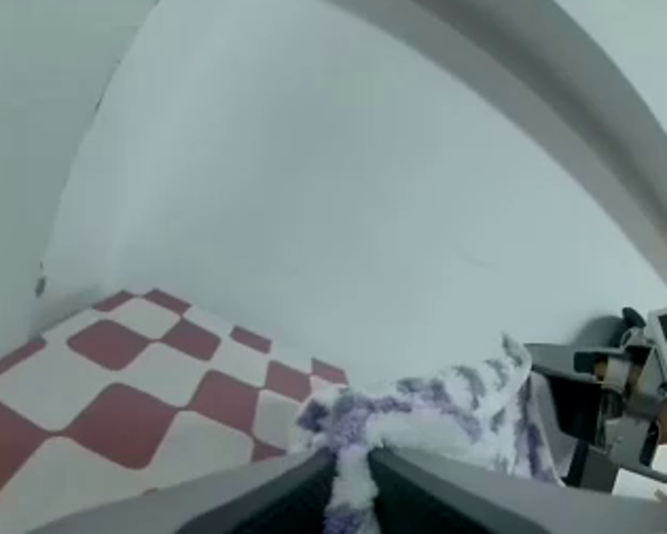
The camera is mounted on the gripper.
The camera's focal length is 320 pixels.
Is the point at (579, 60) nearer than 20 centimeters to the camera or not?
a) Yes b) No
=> b) No
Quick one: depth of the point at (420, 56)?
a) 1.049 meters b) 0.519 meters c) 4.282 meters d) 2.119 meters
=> b) 0.519 meters
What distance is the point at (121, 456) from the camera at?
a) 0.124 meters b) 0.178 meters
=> b) 0.178 meters
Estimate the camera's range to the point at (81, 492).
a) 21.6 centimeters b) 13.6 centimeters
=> b) 13.6 centimeters
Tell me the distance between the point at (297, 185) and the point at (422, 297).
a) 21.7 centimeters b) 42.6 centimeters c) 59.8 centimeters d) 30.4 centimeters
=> d) 30.4 centimeters
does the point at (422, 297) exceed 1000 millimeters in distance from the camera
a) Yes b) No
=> b) No
